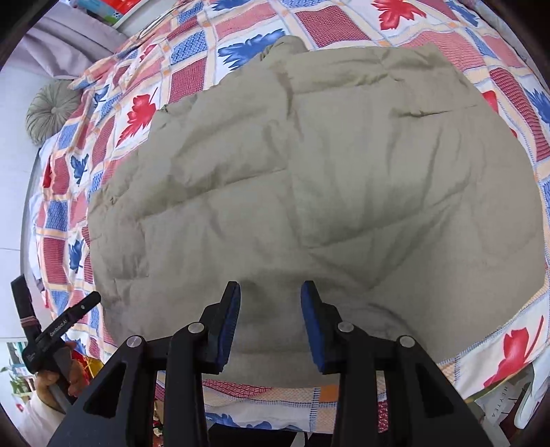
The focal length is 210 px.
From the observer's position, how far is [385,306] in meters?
0.124

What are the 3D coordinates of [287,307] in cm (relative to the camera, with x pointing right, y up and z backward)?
(1.2, -5.1, -14.3)

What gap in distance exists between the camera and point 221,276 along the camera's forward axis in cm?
15.6

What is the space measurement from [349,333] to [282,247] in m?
0.083

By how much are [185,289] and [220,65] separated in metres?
0.375

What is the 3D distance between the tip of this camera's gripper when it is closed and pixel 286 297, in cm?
1.9

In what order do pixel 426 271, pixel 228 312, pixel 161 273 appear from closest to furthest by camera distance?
pixel 228 312 < pixel 426 271 < pixel 161 273

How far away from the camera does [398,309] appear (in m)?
0.120

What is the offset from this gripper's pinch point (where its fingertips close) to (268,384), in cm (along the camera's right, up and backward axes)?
(-0.2, -8.4, -1.0)

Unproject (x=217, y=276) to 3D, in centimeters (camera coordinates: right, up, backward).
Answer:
(-4.0, -3.2, -15.7)

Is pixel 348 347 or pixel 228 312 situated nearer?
pixel 348 347

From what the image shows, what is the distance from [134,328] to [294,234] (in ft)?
0.711

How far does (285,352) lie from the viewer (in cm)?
14.2

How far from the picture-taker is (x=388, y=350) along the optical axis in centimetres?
6.5

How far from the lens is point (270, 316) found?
5.74 inches

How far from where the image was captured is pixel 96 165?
385 mm

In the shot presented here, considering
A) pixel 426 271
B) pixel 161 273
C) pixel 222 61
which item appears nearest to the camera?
pixel 426 271

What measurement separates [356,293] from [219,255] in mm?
104

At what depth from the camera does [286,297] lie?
143 millimetres

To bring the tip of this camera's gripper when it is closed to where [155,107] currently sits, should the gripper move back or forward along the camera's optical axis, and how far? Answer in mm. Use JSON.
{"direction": "forward", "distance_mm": 217}

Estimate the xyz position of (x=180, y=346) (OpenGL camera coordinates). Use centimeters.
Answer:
(-3.2, -4.0, -6.4)

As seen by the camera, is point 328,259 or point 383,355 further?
point 328,259

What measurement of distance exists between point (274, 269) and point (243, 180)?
0.072 m

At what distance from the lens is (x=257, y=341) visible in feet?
0.484

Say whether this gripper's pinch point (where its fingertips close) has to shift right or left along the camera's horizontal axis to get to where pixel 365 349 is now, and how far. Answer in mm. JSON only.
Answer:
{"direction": "right", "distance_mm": 33}

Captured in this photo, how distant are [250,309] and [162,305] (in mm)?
93

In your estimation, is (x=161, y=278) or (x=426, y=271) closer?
(x=426, y=271)
